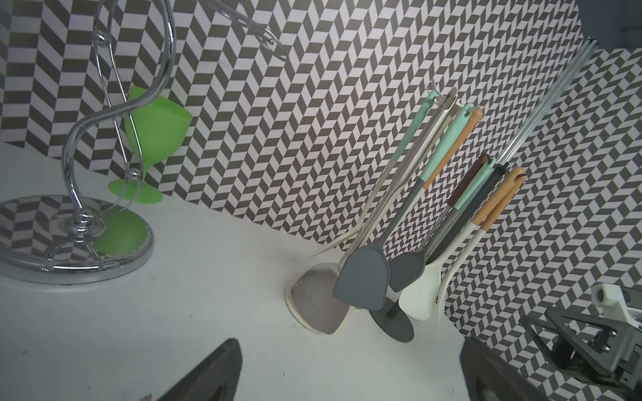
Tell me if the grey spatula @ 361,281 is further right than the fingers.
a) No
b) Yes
b
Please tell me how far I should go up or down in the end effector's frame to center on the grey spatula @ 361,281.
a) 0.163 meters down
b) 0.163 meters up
a
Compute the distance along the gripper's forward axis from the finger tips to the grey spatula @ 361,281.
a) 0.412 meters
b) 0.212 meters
b
